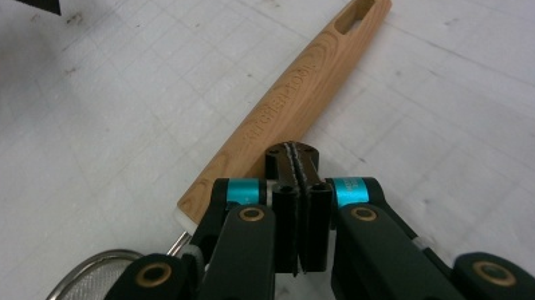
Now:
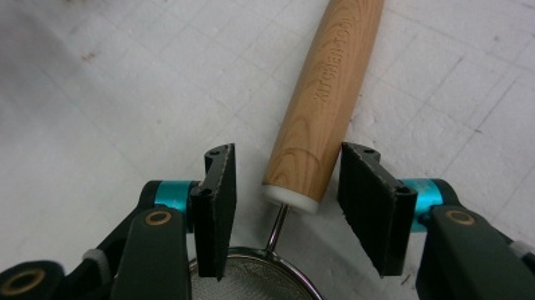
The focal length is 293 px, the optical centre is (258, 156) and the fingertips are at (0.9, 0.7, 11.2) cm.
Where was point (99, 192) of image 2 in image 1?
[50, 186]
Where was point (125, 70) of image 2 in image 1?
[94, 83]
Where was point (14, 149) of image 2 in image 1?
out of view
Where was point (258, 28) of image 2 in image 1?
[201, 53]
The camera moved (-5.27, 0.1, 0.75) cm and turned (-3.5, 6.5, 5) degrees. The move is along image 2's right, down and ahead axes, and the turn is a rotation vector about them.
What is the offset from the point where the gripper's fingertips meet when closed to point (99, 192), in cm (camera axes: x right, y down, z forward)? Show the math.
Match in image 1: (50, 186)
Lens distortion: small
Without the rotation = (50, 186) rotated by (3.5, -6.5, -5) degrees = (0, 191)
Parallax in x = 0 − 99 = -99 px
Pixels from centre = 0 − 258 = -258 px
Depth = (focal length × move right − pixels from centre × move ahead) ÷ parallax = (293 × (-5.27) − (-258) × 0.75) ÷ (-99) = (-1544.11 − (-193.5)) ÷ (-99) = -1350.61 ÷ (-99) = 13.6 cm
Right of the camera = (x − centre x) × depth ÷ focal length = (99 − 258) × 13.6 ÷ 293 = -7.4 cm
Down from the camera = (y − centre y) × depth ÷ focal length = (192 − 156) × 13.6 ÷ 293 = 1.7 cm
From the fingertips = (right, down, depth) − fingertips = (-7.4, 1.7, 13.6) − (0.9, 0.7, 11.2) = (-8.3, 1.0, 2.4) cm
If I closed now, would that point be between the fingertips? no
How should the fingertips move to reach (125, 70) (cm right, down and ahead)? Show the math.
Match in image 1: (94, 83)
Lens distortion: small
Without the rotation = (94, 83) rotated by (3.5, -6.5, -5) degrees = (37, 75)
Parallax in x = 37 − 125 = -88 px
Pixels from centre = 37 − 258 = -221 px
Depth = (focal length × move right − pixels from centre × move ahead) ÷ parallax = (293 × (-5.27) − (-221) × 0.75) ÷ (-88) = (-1544.11 − (-165.75)) ÷ (-88) = -1378.36 ÷ (-88) = 15.7 cm
Right of the camera = (x − centre x) × depth ÷ focal length = (125 − 258) × 15.7 ÷ 293 = -7.1 cm
Down from the camera = (y − centre y) × depth ÷ focal length = (70 − 156) × 15.7 ÷ 293 = -4.6 cm
From the fingertips = (right, down, depth) − fingertips = (-7.1, -4.6, 15.7) − (0.9, 0.7, 11.2) = (-8.0, -5.3, 4.5) cm
If I closed now, would that point be between the fingertips? no
